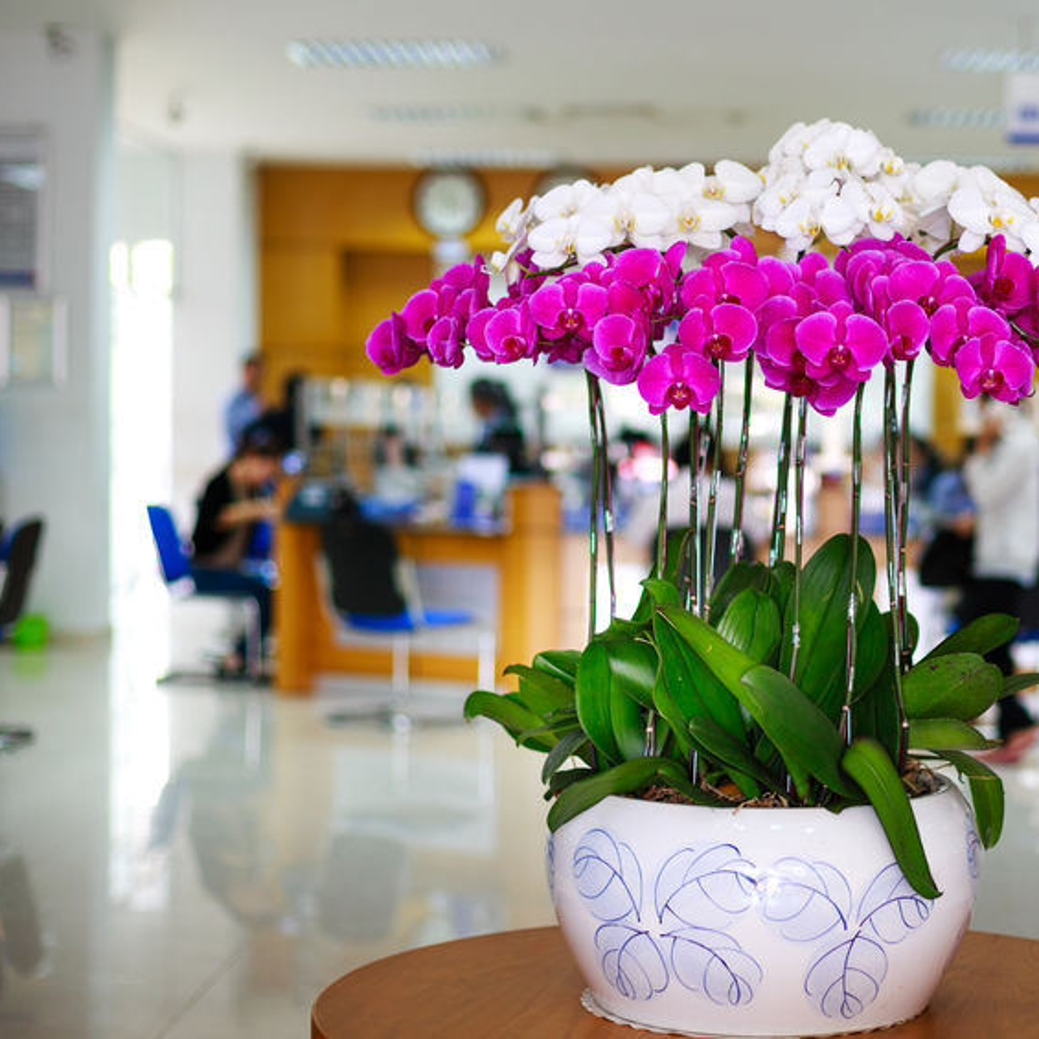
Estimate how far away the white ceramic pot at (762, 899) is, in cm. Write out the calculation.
Endpoints: (555, 918), (974, 904)
Real size ≈ 34.4 cm
Size in the image = √((974 − 555)² + (918 − 904)²) = 419 px
Focal length ≈ 1760 px
Distance from the camera = focal length × real size / size in the image = 1760 × 34.4 / 419 = 144.5 cm
